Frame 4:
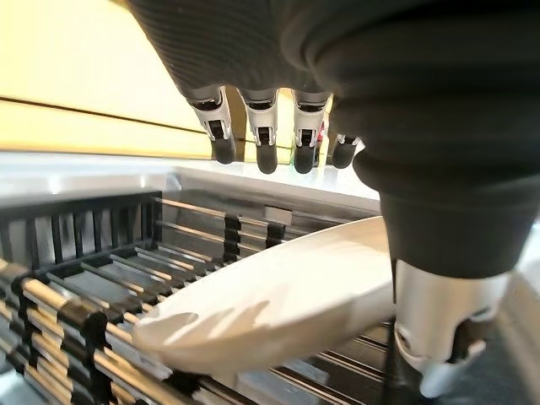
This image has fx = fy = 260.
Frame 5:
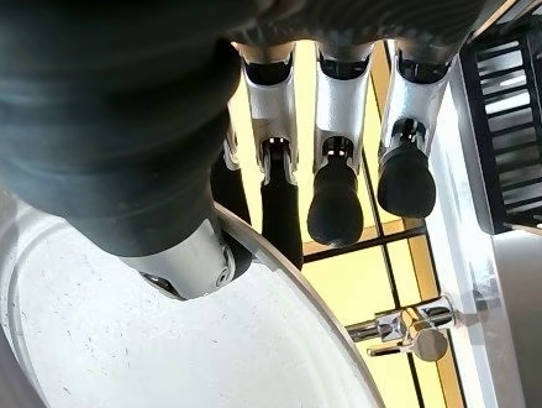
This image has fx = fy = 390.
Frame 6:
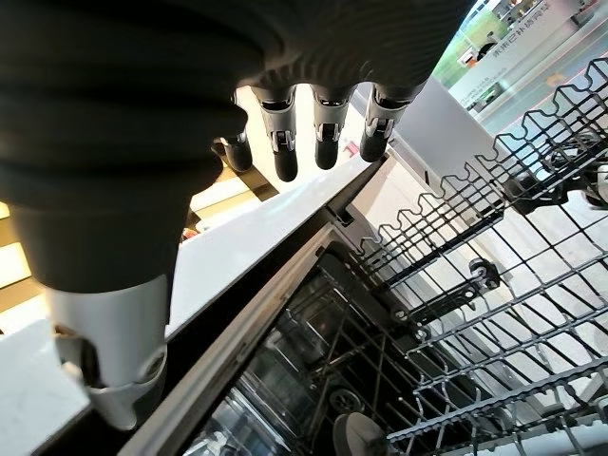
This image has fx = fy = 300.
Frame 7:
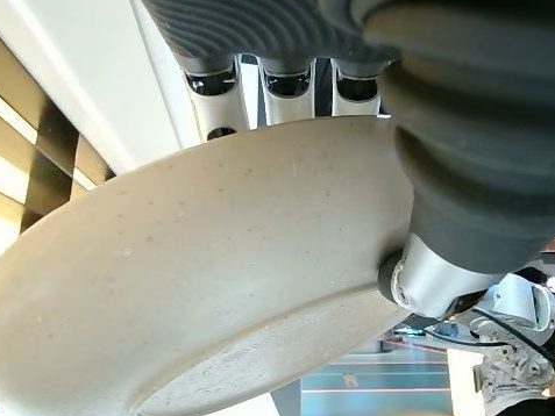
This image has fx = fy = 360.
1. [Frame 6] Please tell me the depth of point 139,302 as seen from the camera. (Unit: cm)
6.6 centimeters
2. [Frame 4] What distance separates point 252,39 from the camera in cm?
6.8 centimeters
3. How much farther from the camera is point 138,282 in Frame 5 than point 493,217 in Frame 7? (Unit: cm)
9.3 centimeters
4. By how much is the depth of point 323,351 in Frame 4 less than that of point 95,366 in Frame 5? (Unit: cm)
3.3 centimeters
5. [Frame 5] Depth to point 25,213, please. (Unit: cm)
16.3 centimeters
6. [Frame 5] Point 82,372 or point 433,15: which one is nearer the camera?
Point 433,15
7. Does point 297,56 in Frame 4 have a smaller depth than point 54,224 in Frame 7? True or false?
True
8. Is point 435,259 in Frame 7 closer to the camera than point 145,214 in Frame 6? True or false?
False
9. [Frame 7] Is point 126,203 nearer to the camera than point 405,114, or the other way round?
Point 405,114
